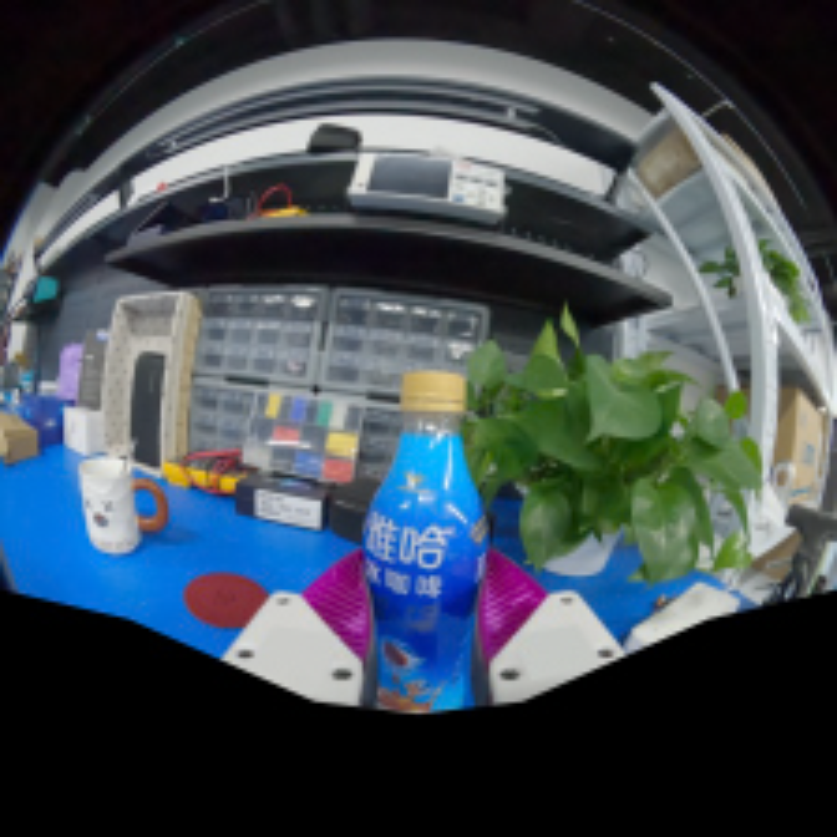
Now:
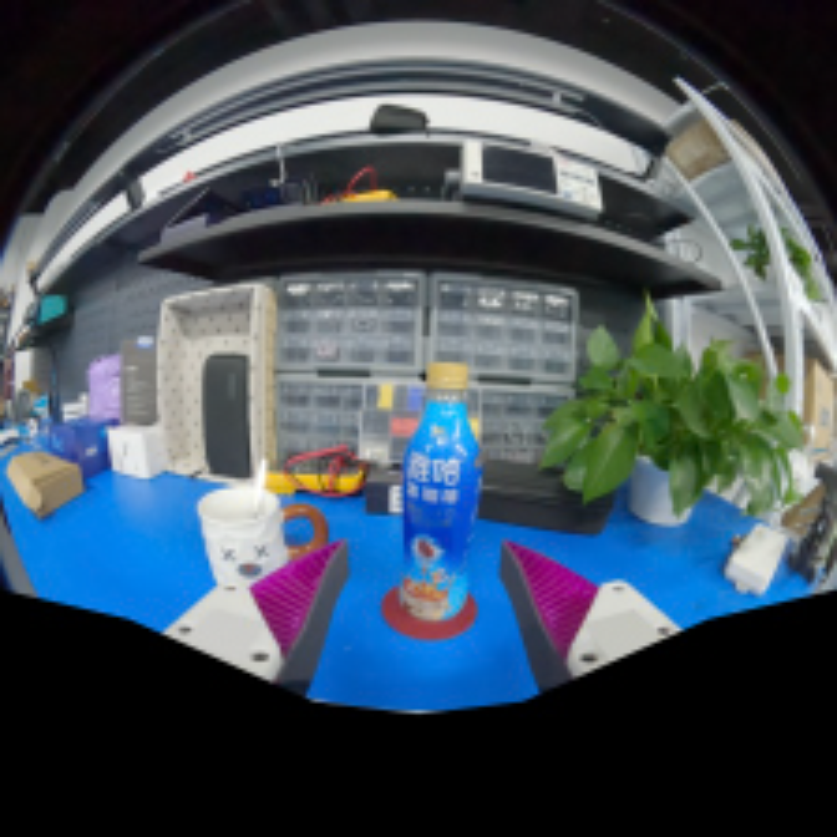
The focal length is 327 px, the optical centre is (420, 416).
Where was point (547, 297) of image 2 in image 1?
[451, 313]
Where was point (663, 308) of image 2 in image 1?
[613, 332]
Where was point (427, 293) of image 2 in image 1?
[327, 307]
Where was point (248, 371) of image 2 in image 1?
[164, 370]
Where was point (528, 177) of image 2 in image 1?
[418, 184]
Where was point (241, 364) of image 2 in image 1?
[159, 362]
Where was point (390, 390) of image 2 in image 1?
[277, 399]
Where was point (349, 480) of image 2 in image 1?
[230, 480]
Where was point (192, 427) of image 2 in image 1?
[128, 418]
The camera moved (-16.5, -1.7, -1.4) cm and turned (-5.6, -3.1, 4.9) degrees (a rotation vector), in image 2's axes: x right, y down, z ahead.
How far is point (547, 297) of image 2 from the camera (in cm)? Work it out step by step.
Same point in image 1: (451, 313)
Lens distortion: too large to triangulate
Estimated depth ≈ 54.2 cm
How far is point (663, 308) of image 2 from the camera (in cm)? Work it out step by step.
Same point in image 1: (613, 332)
Lens distortion: too large to triangulate
Estimated depth ≈ 69.0 cm
